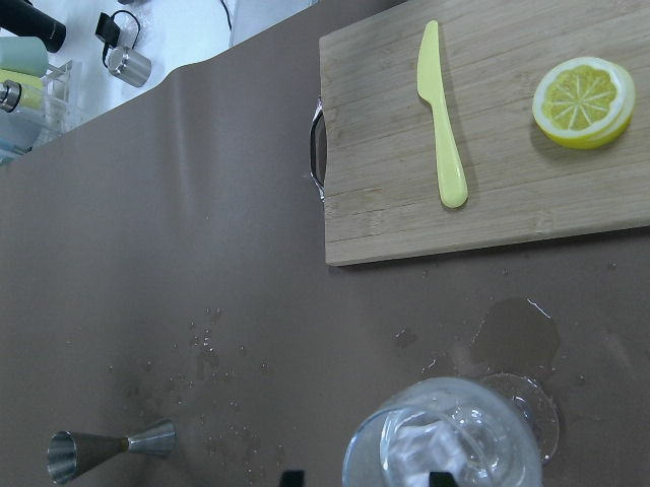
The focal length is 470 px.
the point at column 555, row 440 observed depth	325 millimetres.
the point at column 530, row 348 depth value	344 millimetres.
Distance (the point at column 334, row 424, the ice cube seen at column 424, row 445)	238 millimetres.
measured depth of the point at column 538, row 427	332 millimetres.
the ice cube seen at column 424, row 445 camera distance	193 millimetres.
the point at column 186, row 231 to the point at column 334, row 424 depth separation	147 millimetres.
